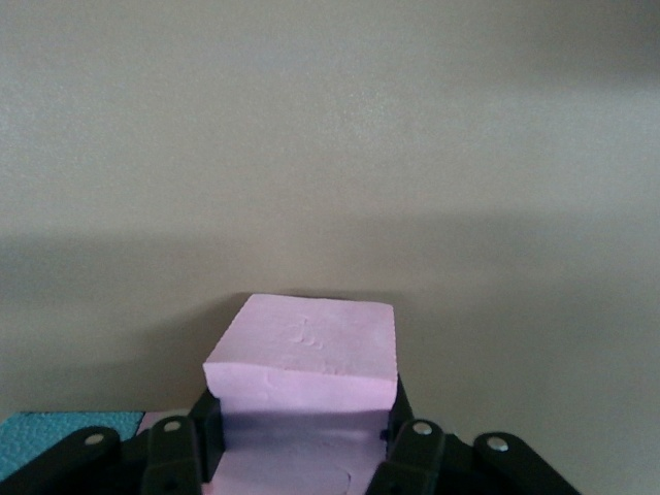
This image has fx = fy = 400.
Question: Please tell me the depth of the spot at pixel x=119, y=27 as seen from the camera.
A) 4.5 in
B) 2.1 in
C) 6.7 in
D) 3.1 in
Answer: C) 6.7 in

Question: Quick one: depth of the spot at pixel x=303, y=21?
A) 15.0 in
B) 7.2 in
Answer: B) 7.2 in

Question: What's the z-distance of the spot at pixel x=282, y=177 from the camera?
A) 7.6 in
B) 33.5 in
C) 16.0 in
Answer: A) 7.6 in

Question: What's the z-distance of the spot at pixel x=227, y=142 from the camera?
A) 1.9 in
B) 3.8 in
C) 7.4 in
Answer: C) 7.4 in

